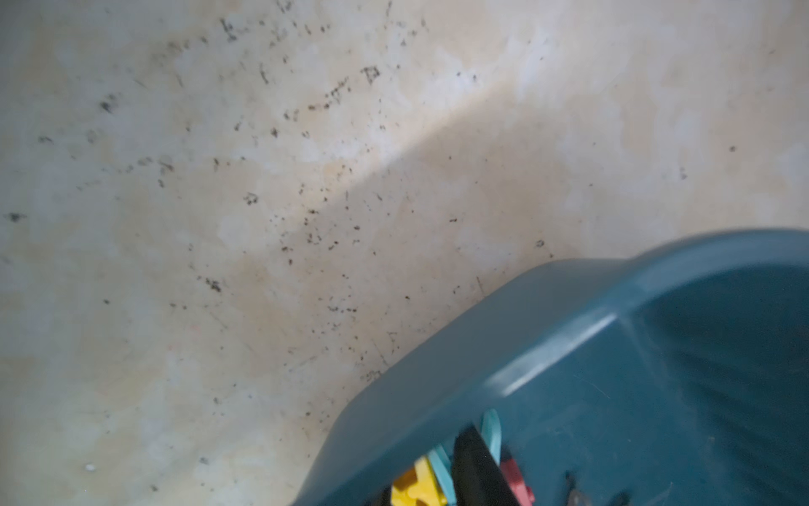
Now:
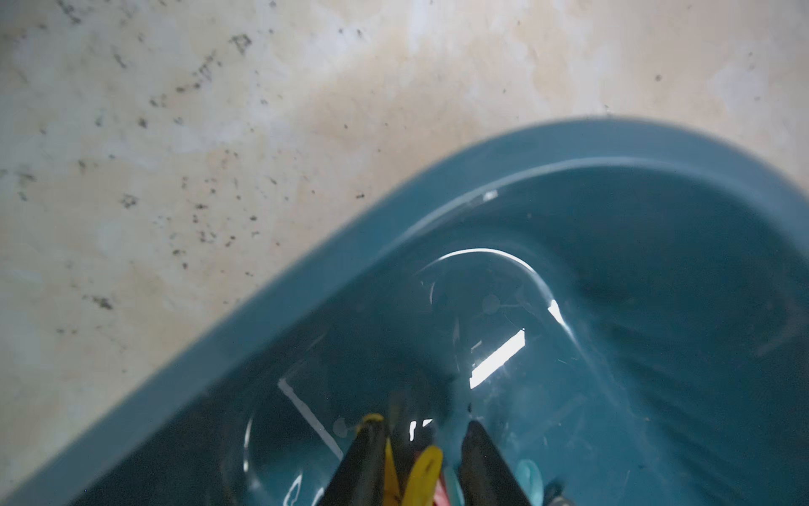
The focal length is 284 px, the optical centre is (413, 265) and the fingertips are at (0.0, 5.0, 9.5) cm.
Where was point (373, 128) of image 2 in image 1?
[474, 162]
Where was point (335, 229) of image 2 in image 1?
[426, 246]
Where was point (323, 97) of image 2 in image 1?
[435, 129]
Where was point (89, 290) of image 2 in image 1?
[204, 273]
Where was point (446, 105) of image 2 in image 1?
[540, 150]
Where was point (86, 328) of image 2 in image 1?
[195, 305]
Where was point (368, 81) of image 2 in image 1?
[476, 121]
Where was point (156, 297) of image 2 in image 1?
[261, 286]
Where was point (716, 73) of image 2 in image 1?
[786, 150]
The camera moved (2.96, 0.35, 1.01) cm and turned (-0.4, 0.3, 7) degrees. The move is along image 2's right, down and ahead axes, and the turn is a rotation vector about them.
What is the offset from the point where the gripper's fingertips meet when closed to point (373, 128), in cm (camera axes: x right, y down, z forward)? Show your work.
Same point in image 1: (474, 162)
Lens distortion: small
With the camera's turn undone = (474, 162) rotated by (0.4, -0.3, -7) degrees = (459, 153)
Shift in x = 459 − 373 = 86 px
Pixels from centre = 459 − 413 = 46 px
Depth = (focal length × move right − pixels from centre × move ahead) / shift = (284 × 2.96 − 46 × 1.01) / 86 = (840.64 − 46.46) / 86 = 794.18 / 86 = 9.2 cm
Right of the camera ≈ -1.3 cm
Down from the camera ≈ -4.2 cm
From the fingertips = (right, down, depth) − fingertips = (-1.3, -4.2, 9.2) − (0.0, 5.0, 9.5) = (-1.3, -9.2, -0.3) cm
If I closed now, would that point be between the fingertips? no
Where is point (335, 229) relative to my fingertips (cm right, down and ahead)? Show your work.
Same point in image 1: (426, 246)
Lens distortion: small
With the camera's turn undone = (426, 246) rotated by (0.4, -0.3, -7) degrees = (422, 243)
Shift in x = 422 − 335 = 87 px
Pixels from centre = 422 − 413 = 9 px
Depth = (focal length × move right − pixels from centre × move ahead) / shift = (284 × 2.96 − 9 × 1.01) / 87 = (840.64 − 9.09) / 87 = 831.55 / 87 = 9.6 cm
Right of the camera = (x − centre x) × depth / focal length = (335 − 413) × 9.6 / 284 = -2.6 cm
Down from the camera = (y − centre y) × depth / focal length = (229 − 265) × 9.6 / 284 = -1.2 cm
From the fingertips = (right, down, depth) − fingertips = (-2.6, -1.2, 9.6) − (0.0, 5.0, 9.5) = (-2.6, -6.2, 0.1) cm
If I closed now, would that point be between the fingertips? no
